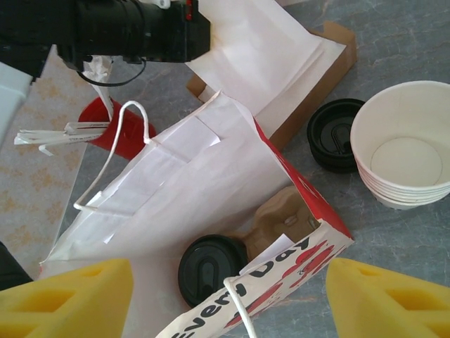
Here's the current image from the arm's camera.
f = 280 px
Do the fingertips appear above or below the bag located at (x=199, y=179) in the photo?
Below
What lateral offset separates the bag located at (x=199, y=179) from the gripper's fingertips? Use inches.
Left 1.1 in
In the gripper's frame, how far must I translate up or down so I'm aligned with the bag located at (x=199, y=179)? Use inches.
Down 2.3 in
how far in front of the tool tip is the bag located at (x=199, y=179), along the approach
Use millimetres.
173 mm
